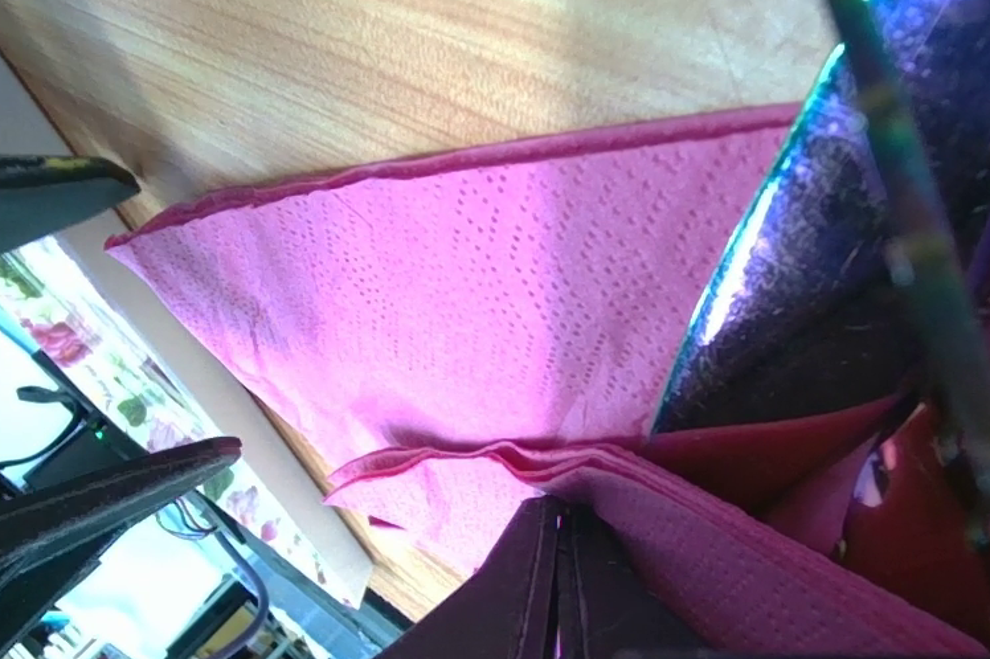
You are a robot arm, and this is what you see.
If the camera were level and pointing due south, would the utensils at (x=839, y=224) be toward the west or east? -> west
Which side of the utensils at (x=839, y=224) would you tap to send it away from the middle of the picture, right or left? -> left
